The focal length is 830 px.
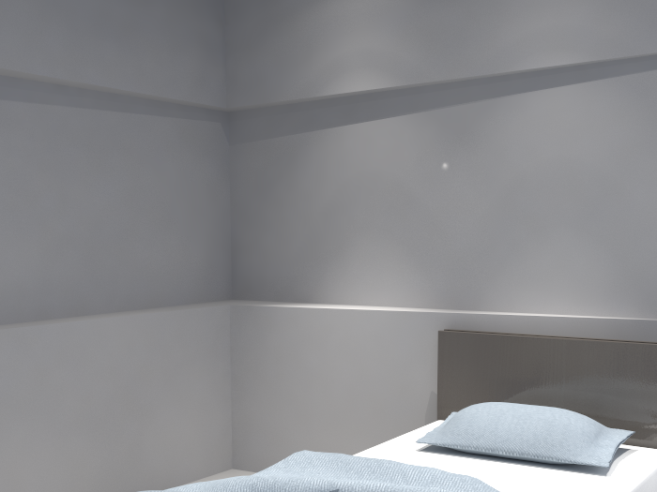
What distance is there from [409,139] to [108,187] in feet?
4.99

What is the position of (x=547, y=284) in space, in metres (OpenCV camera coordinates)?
(0.99, 0.17, 3.79)

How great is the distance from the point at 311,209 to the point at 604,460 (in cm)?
212

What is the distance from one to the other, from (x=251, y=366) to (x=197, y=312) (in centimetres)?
42

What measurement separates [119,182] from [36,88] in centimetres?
64

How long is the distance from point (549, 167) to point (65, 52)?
88.6 inches

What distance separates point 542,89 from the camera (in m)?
3.79

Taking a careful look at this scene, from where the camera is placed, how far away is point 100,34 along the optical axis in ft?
12.9

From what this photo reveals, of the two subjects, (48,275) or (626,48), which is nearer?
(626,48)

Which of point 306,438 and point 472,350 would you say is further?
point 306,438

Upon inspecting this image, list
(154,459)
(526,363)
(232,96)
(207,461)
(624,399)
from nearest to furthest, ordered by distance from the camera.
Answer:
(624,399) → (526,363) → (154,459) → (207,461) → (232,96)

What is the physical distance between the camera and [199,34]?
4.52 metres

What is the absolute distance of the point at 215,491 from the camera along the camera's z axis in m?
2.50

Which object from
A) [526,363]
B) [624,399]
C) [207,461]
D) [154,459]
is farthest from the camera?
[207,461]

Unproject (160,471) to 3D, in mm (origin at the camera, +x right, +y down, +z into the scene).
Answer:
(-840, 1129, 4110)

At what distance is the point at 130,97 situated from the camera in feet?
13.9

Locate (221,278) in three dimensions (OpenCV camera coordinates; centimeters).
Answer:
(-62, 19, 479)

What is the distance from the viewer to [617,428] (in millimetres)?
3400

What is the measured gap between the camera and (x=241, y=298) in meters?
4.82

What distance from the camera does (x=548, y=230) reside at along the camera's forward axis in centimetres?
379

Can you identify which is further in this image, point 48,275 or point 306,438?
point 306,438

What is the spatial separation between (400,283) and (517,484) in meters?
1.55

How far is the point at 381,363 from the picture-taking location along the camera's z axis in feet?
13.4
